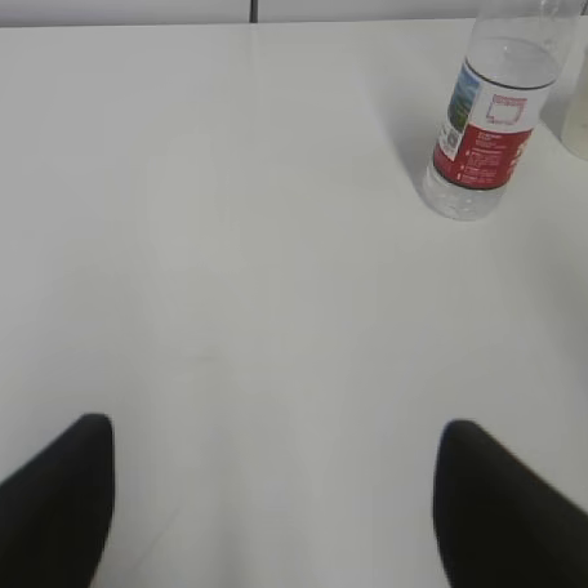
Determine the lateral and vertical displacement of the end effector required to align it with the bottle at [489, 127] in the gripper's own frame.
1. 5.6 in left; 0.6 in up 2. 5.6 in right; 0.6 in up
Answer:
2
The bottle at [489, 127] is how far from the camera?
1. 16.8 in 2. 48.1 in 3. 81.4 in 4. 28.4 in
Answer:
1
